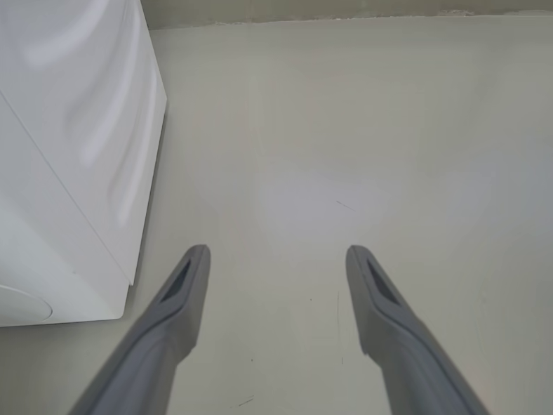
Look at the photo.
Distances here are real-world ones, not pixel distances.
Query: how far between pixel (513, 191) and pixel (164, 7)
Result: ~79.7 centimeters
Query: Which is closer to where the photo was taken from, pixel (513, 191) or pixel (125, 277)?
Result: Pixel (125, 277)
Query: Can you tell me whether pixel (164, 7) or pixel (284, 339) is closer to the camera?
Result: Pixel (284, 339)
